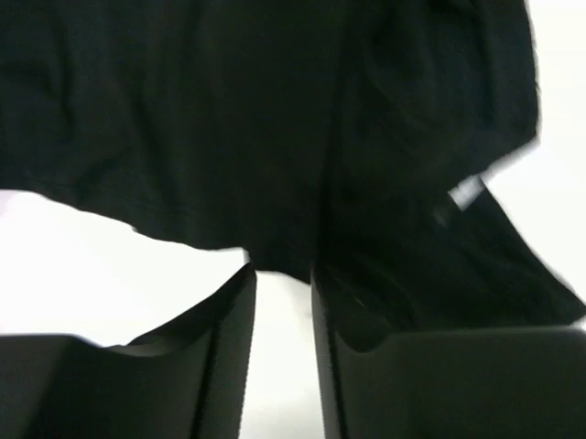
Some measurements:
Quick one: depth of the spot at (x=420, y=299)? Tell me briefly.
It's roughly 165 mm from the lens.
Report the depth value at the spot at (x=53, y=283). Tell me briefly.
Depth: 293 mm.
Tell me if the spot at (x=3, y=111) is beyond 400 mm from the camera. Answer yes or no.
no
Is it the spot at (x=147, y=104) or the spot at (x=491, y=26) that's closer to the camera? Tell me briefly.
It looks like the spot at (x=491, y=26) is nearer.
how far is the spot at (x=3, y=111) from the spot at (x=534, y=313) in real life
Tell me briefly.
Estimated: 354 mm.
